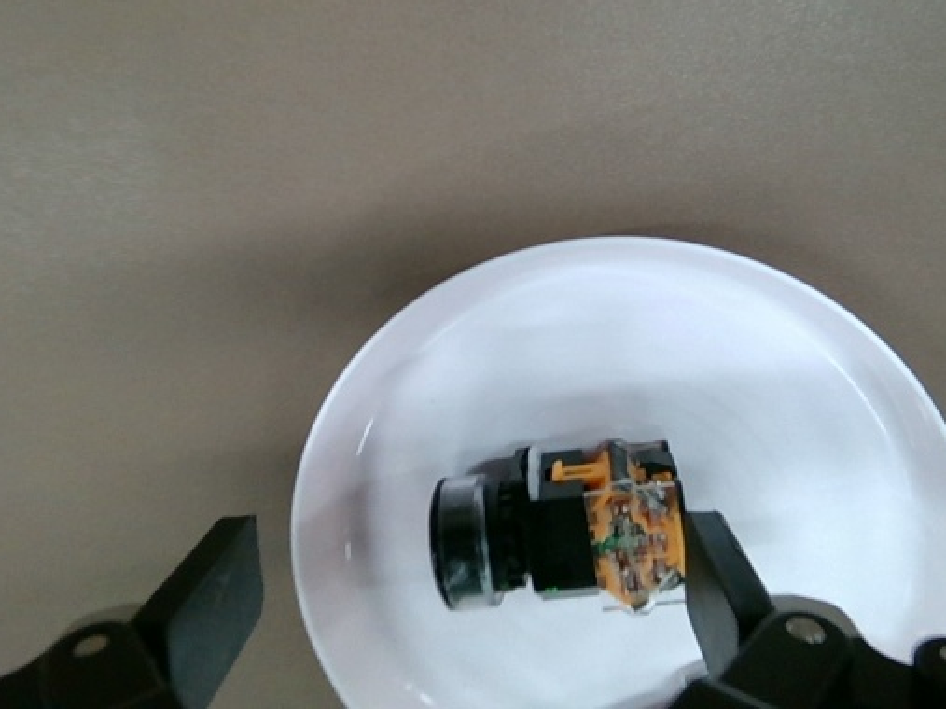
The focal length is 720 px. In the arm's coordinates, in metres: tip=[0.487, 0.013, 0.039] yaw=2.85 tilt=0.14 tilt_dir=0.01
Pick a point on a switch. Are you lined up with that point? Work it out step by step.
Switch: at (551, 534)
Going straight down, the gripper lands at: (501, 443)
Offset right in the image ~ 0.016 m
Offset up in the image ~ -0.013 m
Image right, in the arm's axes = (cos(yaw), sin(yaw)) = (cos(2.85), sin(2.85)) = (-0.958, 0.287)
Image up, in the arm's axes = (-sin(yaw), cos(yaw)) = (-0.287, -0.958)
Move = offset right * image right + offset up * image up = 0.016 * (-0.958, 0.287) + (-0.013) * (-0.287, -0.958) = (-0.012, 0.017) m
Goal = tip + move = (0.487, 0.013) + (-0.012, 0.017) = (0.475, 0.030) m
Length of the move = sqrt((-0.012)**2 + 0.017**2) = 0.021 m
Lined up (within 0.02 m)? 0.021 >= 0.02, so no
